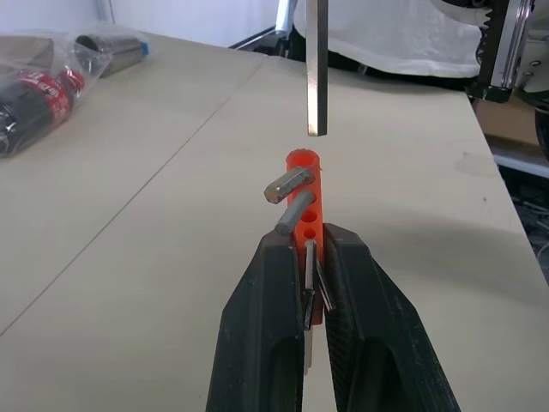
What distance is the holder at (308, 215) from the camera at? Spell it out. nine centimetres
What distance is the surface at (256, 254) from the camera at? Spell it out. eight centimetres
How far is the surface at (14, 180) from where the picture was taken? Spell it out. thirty-one centimetres
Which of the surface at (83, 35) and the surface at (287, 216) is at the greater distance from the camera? the surface at (83, 35)
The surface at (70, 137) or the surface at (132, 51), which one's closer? the surface at (70, 137)
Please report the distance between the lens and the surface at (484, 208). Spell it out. thirty-six centimetres
